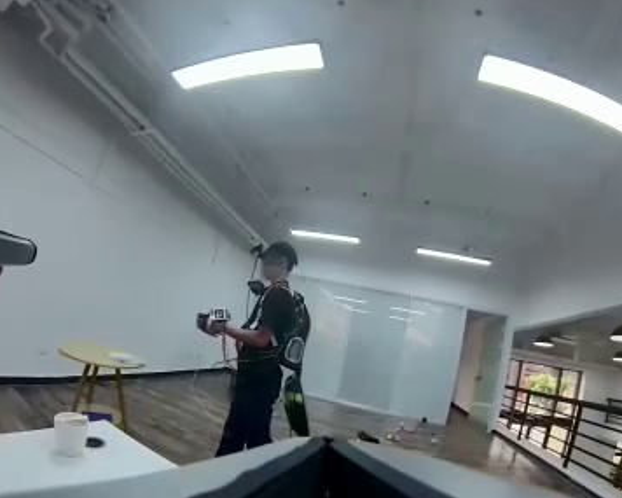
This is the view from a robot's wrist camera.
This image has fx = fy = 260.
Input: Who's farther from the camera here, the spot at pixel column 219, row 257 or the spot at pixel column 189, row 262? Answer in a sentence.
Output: My answer is the spot at pixel column 219, row 257.
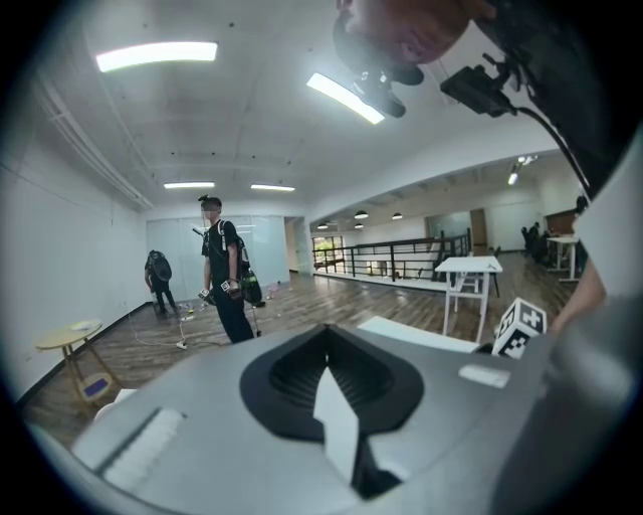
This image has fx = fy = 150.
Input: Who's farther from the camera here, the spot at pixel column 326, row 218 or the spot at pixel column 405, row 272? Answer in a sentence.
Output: My answer is the spot at pixel column 326, row 218.
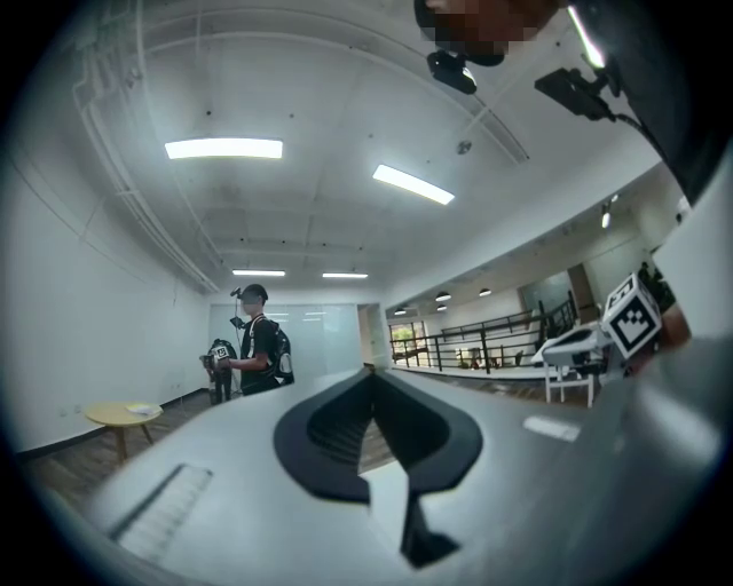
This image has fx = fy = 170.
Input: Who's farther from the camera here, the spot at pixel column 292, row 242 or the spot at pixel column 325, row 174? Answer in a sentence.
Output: My answer is the spot at pixel column 292, row 242.
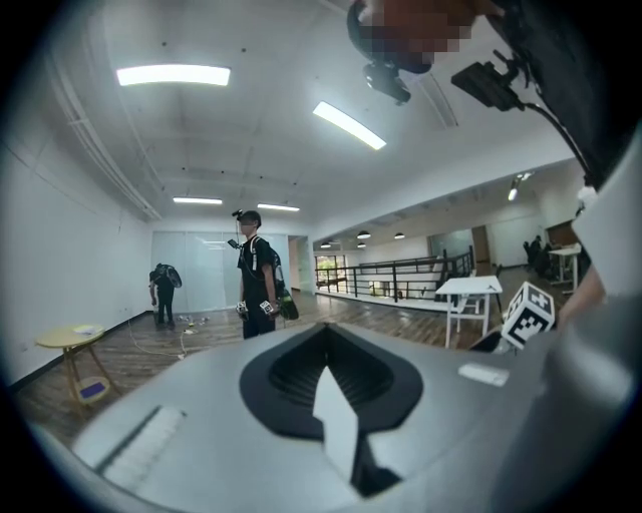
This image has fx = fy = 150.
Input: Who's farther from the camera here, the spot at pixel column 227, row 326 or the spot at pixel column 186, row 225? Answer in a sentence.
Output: My answer is the spot at pixel column 186, row 225.
